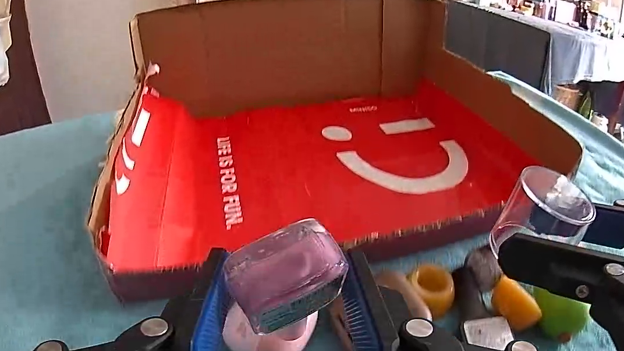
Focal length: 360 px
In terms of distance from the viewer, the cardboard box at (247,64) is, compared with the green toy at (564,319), farther.
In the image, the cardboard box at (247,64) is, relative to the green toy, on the left.
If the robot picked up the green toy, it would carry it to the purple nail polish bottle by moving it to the left in the frame.
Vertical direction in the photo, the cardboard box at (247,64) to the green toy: down.
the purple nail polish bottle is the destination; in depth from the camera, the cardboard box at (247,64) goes closer
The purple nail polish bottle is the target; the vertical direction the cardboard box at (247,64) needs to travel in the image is down.
